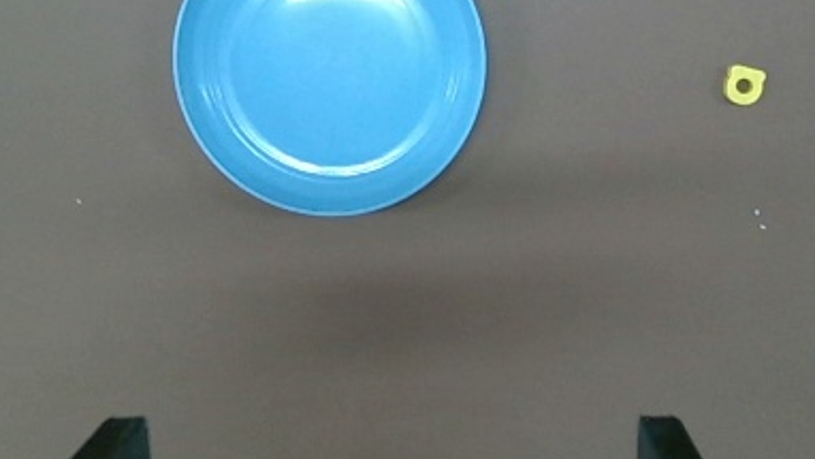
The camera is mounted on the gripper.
camera range to the blue plate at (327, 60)	538 mm
Wrist-cam up/down from the gripper axis toward the blue plate	up
